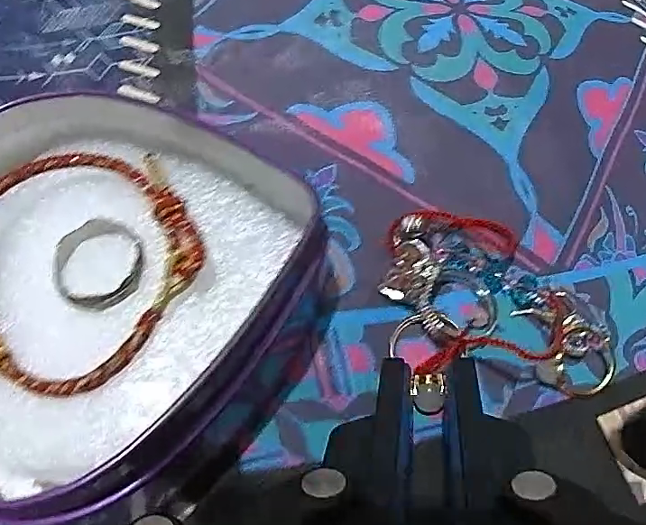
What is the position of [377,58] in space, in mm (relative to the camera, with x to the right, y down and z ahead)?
(16, -67, 172)

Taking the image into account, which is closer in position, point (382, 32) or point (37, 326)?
point (37, 326)

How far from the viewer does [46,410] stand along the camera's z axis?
100mm

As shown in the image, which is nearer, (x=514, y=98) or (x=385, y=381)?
(x=385, y=381)

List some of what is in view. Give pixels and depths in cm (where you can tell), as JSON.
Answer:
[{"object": "silver ring", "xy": [98, 271]}, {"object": "patchwork bedspread", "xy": [456, 18], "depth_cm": 17.8}, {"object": "purple heart-shaped tin", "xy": [286, 325], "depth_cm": 11.0}, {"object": "red-and-gold bracelet", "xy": [69, 378]}]

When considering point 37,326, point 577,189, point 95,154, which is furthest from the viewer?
point 577,189

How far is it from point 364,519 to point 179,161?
92 mm

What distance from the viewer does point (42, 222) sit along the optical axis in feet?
0.392

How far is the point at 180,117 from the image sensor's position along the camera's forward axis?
127mm

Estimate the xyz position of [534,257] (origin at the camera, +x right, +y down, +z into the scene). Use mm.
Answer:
(60, -1, 150)

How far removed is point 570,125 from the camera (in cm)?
16.8

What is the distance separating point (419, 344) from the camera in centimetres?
13.4

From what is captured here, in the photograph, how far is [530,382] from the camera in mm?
130

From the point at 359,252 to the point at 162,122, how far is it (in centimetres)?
6.1

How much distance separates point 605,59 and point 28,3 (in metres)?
0.223

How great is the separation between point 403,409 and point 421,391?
23 millimetres

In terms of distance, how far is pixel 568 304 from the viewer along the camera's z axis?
14.3 cm

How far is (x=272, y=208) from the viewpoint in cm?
12.0
